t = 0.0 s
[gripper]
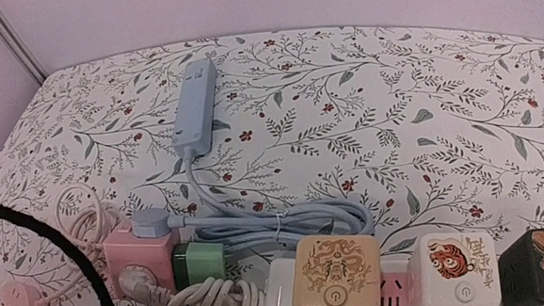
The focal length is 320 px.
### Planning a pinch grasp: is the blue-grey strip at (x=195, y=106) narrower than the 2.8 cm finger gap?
No

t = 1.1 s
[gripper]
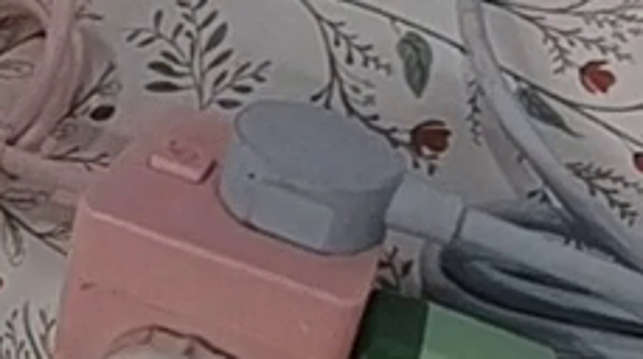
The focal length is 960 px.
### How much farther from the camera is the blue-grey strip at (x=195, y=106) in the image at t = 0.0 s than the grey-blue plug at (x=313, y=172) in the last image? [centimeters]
21.4 cm

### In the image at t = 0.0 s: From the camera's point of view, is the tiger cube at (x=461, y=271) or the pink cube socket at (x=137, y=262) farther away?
The pink cube socket

